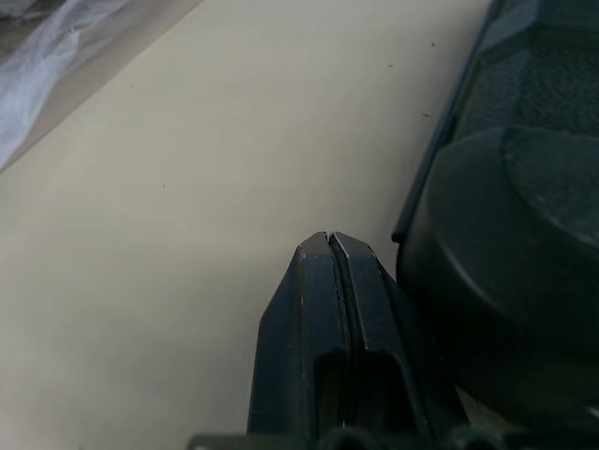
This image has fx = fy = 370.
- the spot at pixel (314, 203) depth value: 0.13 meters.
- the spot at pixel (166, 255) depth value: 0.13 meters.
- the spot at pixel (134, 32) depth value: 0.20 meters.
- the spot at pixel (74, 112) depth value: 0.19 meters.
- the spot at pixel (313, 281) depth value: 0.07 meters.
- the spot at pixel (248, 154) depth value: 0.15 meters.
